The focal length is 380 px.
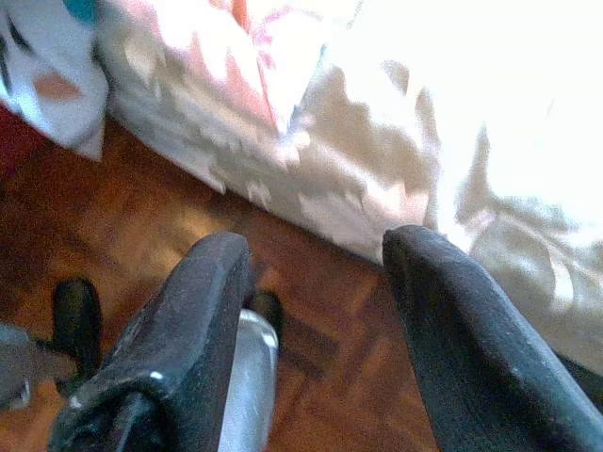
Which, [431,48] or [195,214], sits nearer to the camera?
[431,48]

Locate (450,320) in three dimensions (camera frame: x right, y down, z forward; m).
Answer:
(0.026, 0.017, 0.066)

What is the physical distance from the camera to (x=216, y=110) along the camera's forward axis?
10.93 inches

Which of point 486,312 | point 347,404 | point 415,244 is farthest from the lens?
point 347,404

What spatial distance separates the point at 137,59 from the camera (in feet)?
0.897

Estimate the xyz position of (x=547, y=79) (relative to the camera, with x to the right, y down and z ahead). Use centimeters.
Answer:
(15.4, -8.9, 23.1)

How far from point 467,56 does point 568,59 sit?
0.065 meters

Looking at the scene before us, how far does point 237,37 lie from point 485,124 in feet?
0.535

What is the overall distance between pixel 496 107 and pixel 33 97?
341 millimetres

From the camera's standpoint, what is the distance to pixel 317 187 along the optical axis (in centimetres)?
32.2

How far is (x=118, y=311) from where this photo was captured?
25.48 inches

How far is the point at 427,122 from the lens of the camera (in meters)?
0.236

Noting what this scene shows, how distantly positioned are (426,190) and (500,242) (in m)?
0.070

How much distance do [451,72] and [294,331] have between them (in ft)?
1.700

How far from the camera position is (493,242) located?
27.1 cm

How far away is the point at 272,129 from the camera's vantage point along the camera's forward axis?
26.5 cm

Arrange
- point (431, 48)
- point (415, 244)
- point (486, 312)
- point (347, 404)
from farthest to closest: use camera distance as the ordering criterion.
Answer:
point (347, 404) → point (431, 48) → point (415, 244) → point (486, 312)

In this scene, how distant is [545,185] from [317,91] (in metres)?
0.161

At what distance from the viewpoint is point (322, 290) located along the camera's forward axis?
653 mm

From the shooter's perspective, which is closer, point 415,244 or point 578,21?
point 415,244

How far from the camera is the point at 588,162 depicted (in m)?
0.235

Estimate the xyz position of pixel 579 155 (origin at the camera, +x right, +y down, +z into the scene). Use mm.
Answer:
(177, -42, 235)
